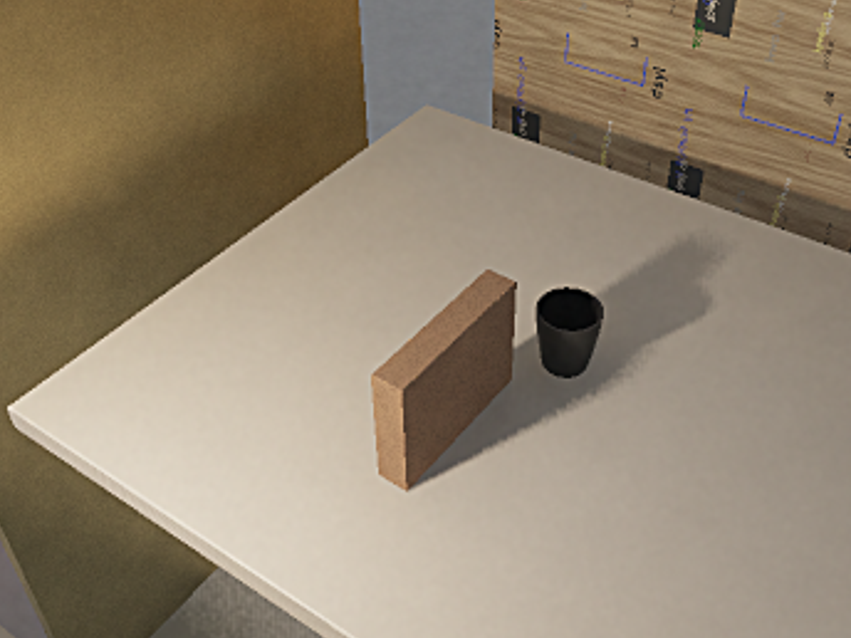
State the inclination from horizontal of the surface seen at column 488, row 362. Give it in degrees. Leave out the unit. 90
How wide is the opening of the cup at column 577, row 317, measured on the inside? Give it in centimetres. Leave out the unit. 5.7
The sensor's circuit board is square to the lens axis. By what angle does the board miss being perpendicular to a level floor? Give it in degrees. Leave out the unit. 43
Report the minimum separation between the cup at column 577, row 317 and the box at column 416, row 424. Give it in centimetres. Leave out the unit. 2.7
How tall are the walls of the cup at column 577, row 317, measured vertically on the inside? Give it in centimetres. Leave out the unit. 6.1
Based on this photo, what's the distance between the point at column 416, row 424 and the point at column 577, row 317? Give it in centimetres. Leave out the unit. 22.4
